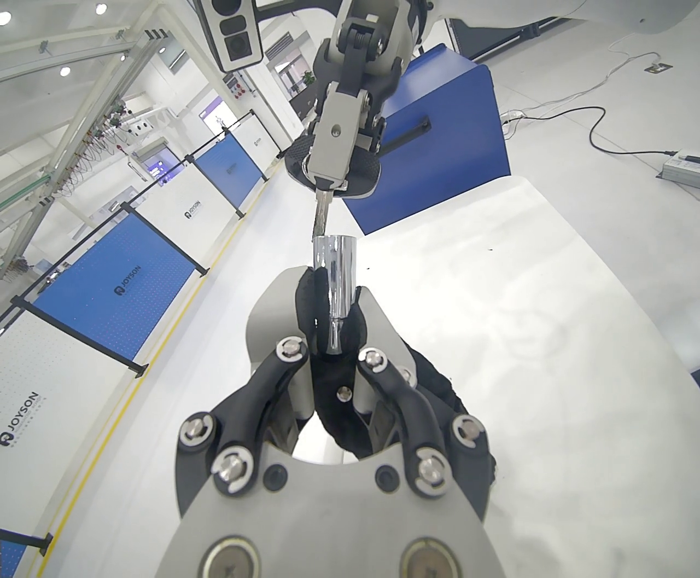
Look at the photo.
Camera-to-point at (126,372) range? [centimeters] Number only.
245
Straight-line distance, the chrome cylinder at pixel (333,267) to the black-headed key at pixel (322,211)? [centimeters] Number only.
6
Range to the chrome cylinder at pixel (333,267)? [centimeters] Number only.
11
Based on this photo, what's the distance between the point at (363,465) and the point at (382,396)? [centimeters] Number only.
2
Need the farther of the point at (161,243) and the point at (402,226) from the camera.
point at (161,243)
